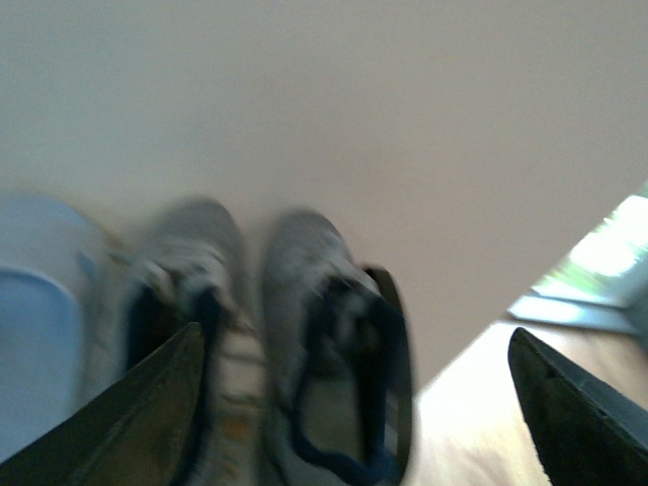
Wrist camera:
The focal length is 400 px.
Query: What's the approach distance from the fingertips to the grey sneaker at pixel (334, 336)? Answer in centimetres.
Result: About 9.3cm.
Query: Within 4cm, is the end effector aimed at the grey sneaker at pixel (334, 336)? True or false?
Result: false
